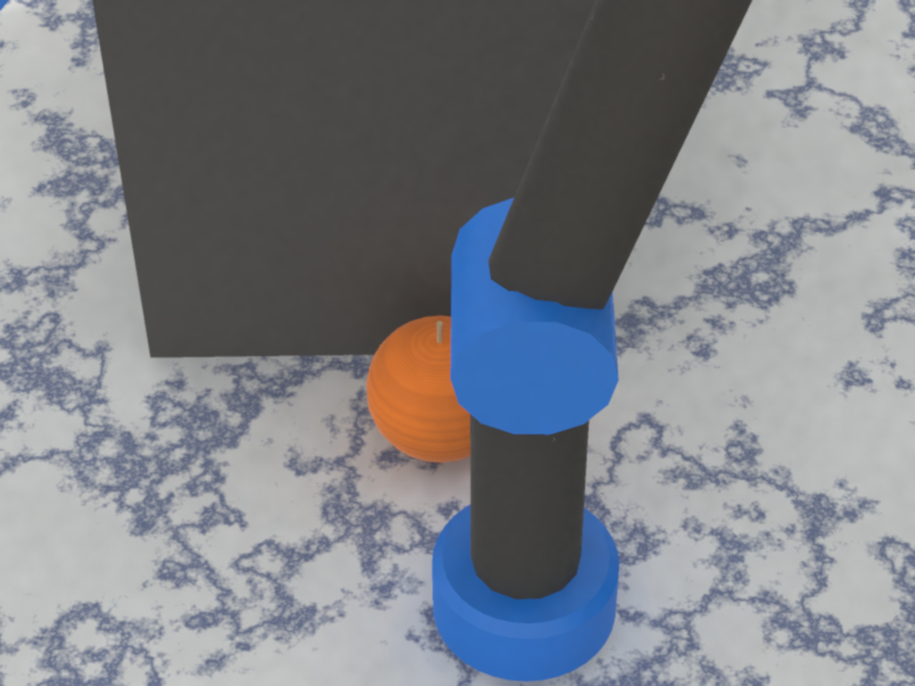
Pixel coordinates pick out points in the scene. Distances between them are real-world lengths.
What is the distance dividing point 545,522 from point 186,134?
0.215 metres

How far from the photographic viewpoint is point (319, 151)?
81.6 cm

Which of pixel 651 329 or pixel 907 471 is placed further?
pixel 651 329

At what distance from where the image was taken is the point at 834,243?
0.948 metres

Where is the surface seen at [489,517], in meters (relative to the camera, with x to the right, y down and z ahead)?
(0.011, 0.063, 0.738)

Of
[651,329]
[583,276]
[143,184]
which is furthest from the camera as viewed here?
[651,329]

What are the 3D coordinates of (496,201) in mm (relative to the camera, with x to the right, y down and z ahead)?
(16, -58, 837)

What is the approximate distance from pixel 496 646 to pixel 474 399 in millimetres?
130

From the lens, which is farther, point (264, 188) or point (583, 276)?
point (264, 188)

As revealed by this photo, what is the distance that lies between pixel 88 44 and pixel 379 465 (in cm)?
32.5

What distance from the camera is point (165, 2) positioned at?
763mm

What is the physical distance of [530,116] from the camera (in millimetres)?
805

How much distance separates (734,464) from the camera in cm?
85.5

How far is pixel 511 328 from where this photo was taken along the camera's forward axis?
648mm

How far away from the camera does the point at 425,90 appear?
2.609 feet

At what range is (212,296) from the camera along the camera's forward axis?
87.3cm

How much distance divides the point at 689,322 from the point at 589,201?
0.299 metres

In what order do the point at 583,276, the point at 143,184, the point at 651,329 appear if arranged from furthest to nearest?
the point at 651,329 > the point at 143,184 > the point at 583,276

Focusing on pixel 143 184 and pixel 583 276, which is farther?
pixel 143 184

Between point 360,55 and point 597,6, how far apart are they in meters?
0.204

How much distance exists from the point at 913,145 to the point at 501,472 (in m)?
0.375

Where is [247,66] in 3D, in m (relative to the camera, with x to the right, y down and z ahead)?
(-0.080, -0.105, 0.786)

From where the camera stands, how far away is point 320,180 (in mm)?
827
